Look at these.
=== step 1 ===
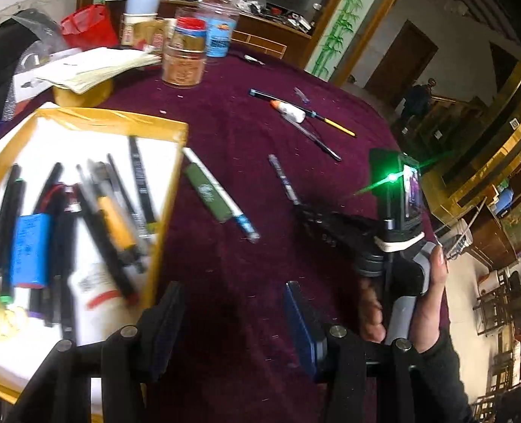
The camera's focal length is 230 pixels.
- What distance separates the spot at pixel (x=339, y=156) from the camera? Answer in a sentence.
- The spot at pixel (x=339, y=156) sits about 16.4 in away.
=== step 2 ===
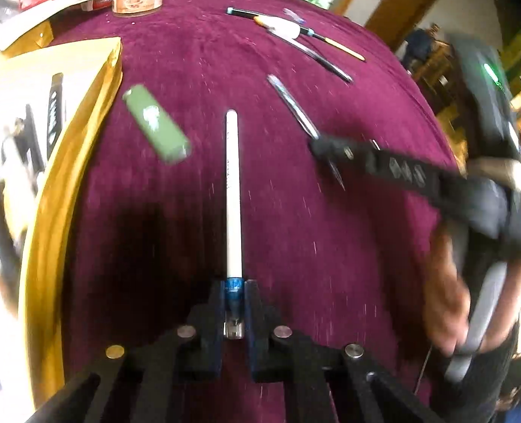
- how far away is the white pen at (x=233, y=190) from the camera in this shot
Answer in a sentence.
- I'd estimate 5.5 in.
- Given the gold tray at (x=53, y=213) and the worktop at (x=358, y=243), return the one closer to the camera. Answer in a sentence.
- It's the gold tray.
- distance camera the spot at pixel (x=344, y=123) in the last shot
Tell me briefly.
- Estimated at 8.9 in.
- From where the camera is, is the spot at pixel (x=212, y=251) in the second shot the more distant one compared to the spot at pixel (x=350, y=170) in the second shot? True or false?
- False.
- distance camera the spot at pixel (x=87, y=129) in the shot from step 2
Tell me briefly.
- Estimated at 4.2 in.
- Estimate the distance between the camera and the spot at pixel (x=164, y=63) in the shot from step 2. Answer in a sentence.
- It's 7.1 in away.
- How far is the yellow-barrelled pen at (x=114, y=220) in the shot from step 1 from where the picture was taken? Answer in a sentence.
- The yellow-barrelled pen at (x=114, y=220) in the shot from step 1 sits about 7.1 in away.
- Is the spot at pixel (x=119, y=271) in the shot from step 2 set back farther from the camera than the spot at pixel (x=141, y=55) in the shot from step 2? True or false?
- False.
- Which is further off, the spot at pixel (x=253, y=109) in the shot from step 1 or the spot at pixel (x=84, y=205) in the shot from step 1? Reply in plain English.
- Probably the spot at pixel (x=253, y=109) in the shot from step 1.
